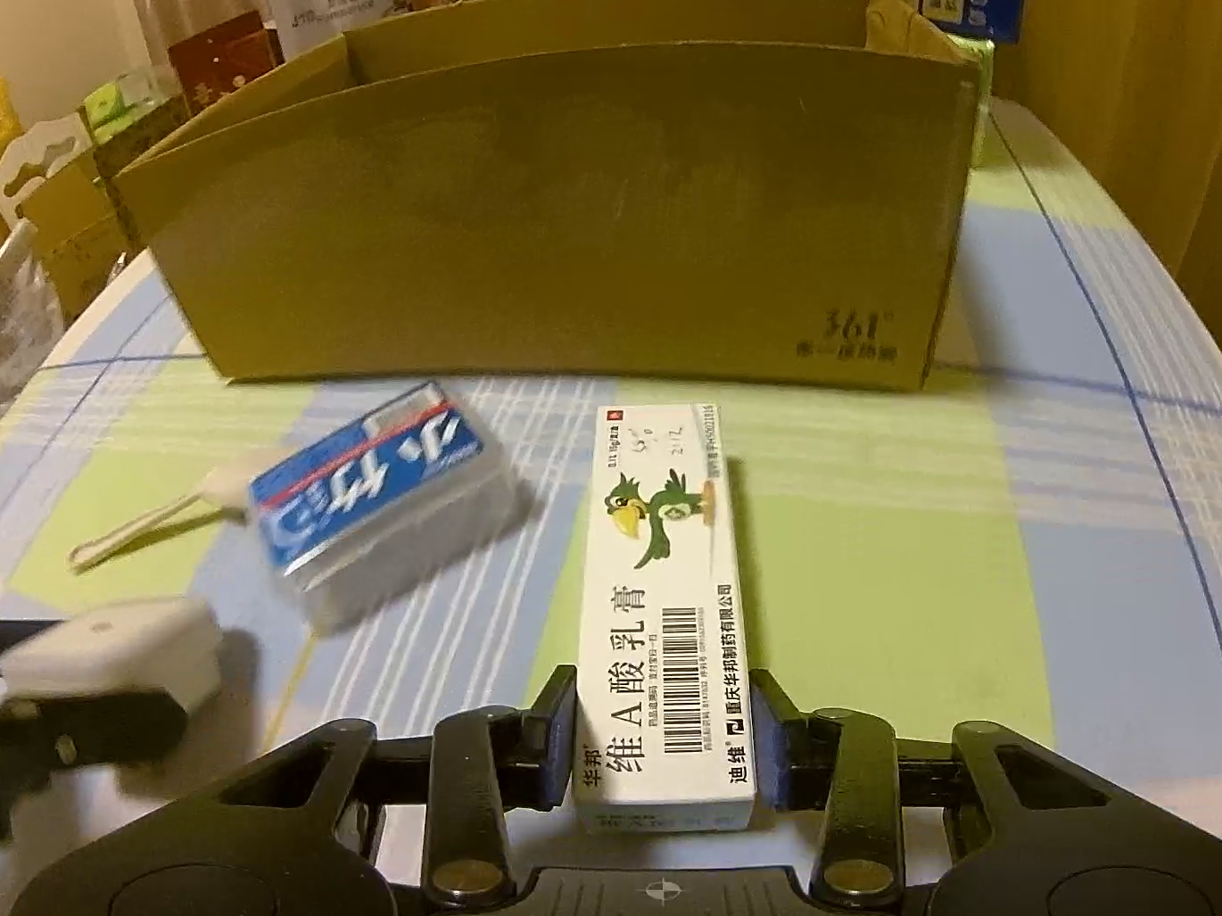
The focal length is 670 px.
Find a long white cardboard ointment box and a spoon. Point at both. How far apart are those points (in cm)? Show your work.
Long white cardboard ointment box: pixel (665, 726), depth ≈ 12.4 cm
Spoon: pixel (225, 484), depth ≈ 21.2 cm
Difference across the image ≈ 17.3 cm
Depth difference = 21.2 − 12.4 = 8.8 cm
Straight-line distance = √(difference across the image² + depth difference²) = √(17.3² + 8.8²) = 19.4 cm
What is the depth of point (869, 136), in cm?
16.2
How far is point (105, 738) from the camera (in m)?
0.127
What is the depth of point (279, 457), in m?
0.230
